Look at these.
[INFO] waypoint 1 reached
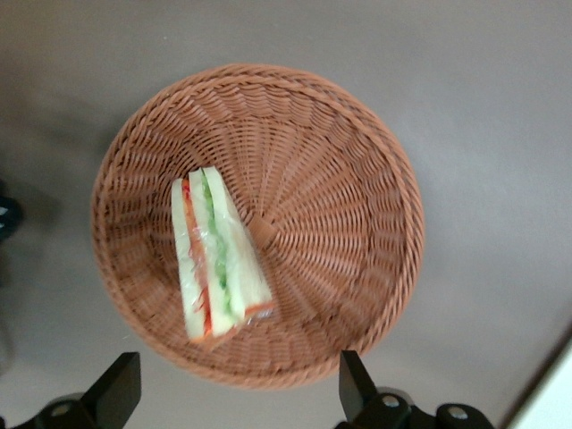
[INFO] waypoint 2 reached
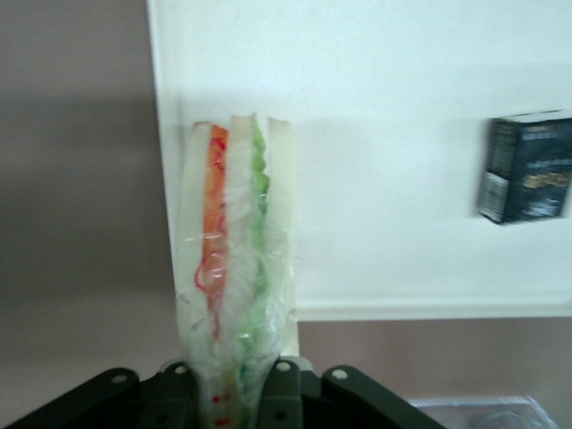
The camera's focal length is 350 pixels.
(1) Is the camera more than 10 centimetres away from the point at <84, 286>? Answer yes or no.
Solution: yes
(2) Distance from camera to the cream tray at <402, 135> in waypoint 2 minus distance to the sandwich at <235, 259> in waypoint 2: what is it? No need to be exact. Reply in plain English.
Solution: 12 centimetres behind.
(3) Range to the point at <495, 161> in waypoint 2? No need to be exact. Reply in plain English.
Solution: Somewhere near 25 centimetres.
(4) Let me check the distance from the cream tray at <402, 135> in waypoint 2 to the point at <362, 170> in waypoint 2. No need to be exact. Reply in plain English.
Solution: That's roughly 4 centimetres.
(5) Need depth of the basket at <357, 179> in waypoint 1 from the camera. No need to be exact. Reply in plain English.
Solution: The camera is 33 centimetres from the basket at <357, 179> in waypoint 1.
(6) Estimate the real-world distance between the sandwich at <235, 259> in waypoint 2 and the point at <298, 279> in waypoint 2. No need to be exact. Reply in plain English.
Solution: They're about 17 centimetres apart.
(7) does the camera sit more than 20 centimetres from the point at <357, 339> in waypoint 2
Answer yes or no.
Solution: yes
